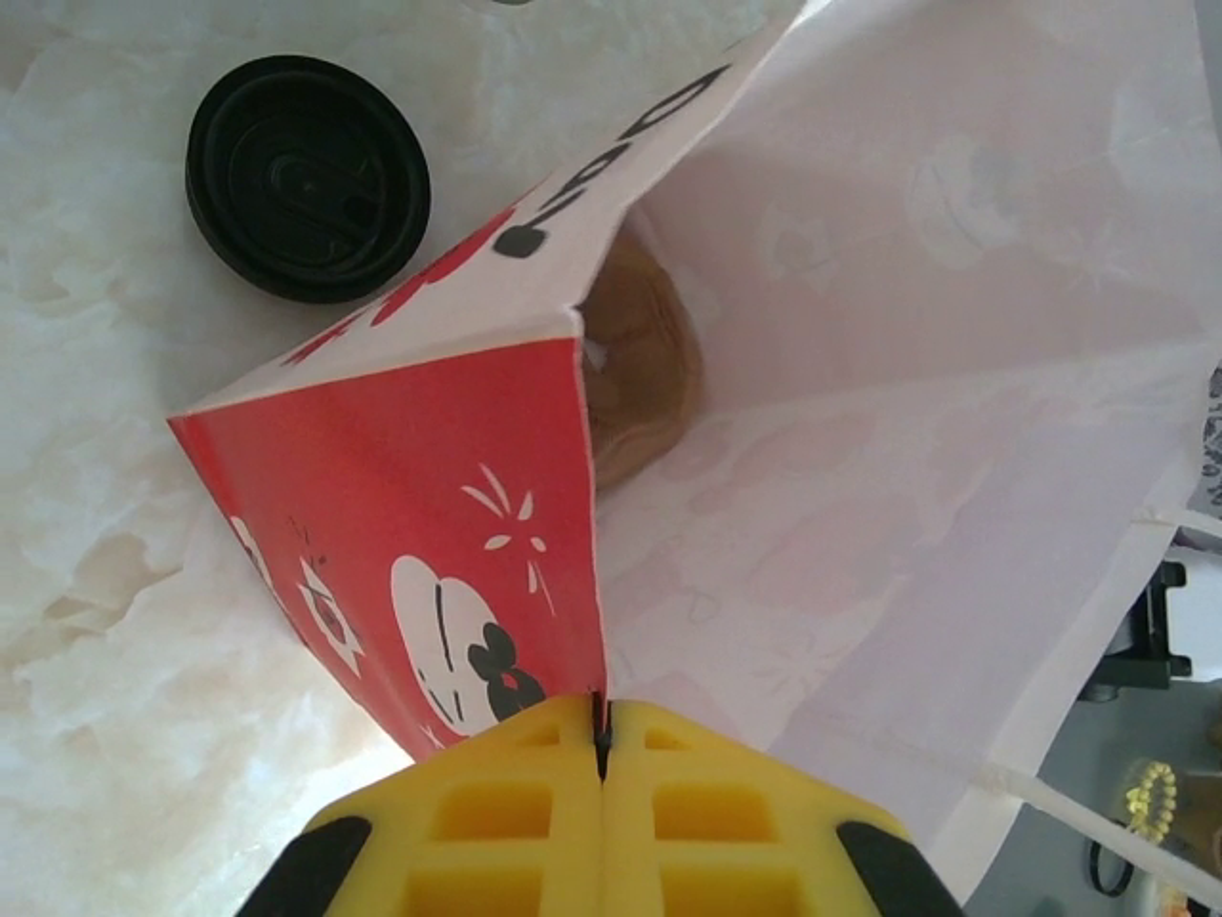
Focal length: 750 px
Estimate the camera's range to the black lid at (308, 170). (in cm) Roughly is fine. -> 30 cm
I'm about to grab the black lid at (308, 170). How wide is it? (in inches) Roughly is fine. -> 4 in
